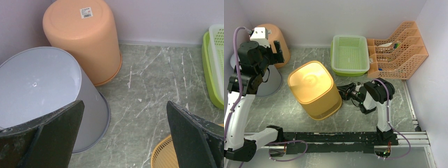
Looking at this frame, how far are the fingertips from the smooth grey bucket located at [32, 87]?
(A) 25 cm
(B) 12 cm

(A)

